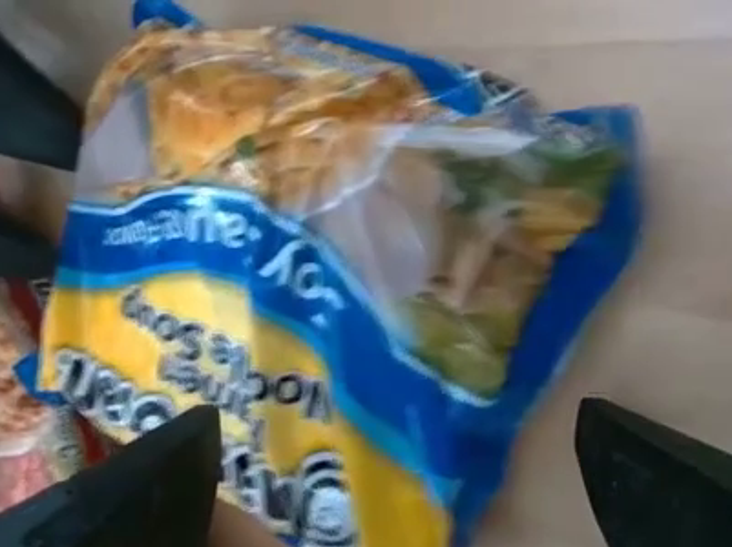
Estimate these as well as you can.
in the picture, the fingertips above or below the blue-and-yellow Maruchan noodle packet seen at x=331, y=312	below
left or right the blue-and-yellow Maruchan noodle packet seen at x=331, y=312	left
